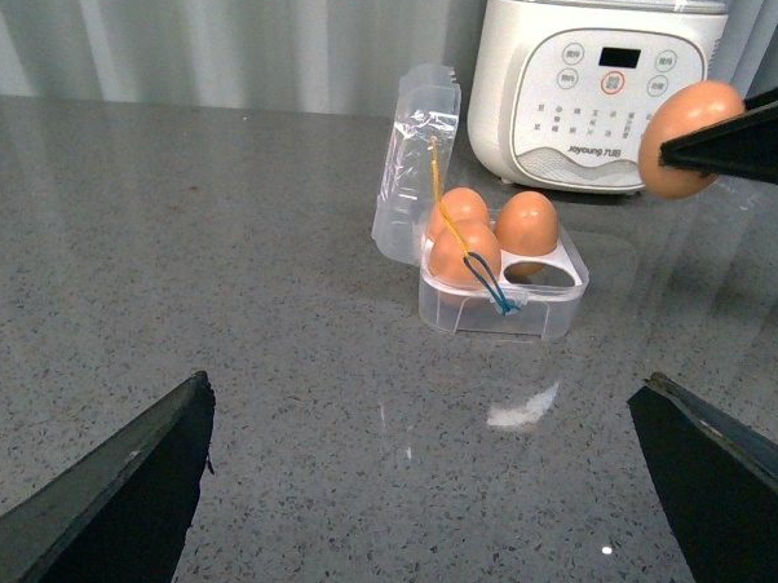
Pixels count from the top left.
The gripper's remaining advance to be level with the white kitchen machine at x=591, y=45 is 38.0 centimetres.
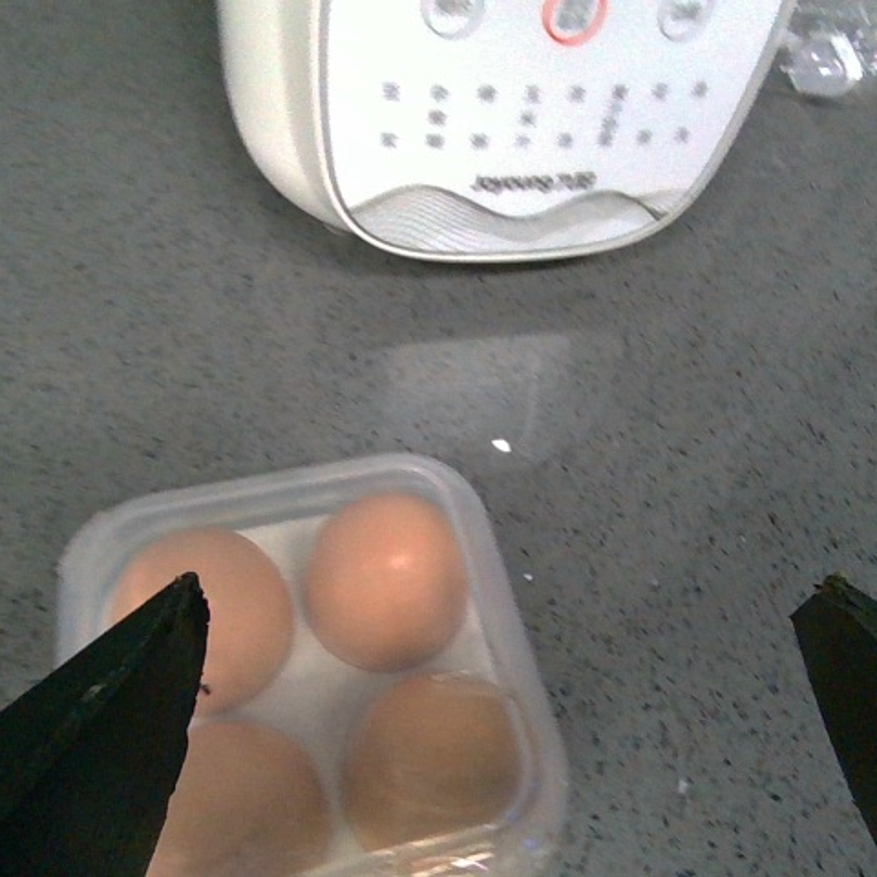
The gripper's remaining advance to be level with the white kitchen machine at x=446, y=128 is 17.8 centimetres.
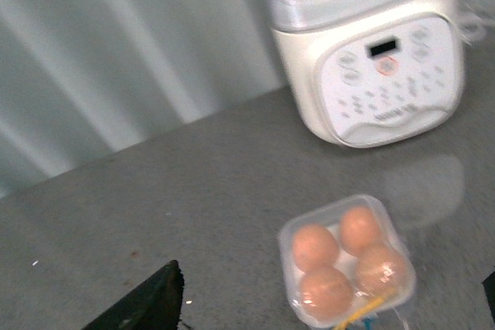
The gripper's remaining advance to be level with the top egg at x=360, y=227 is 19.0 centimetres.
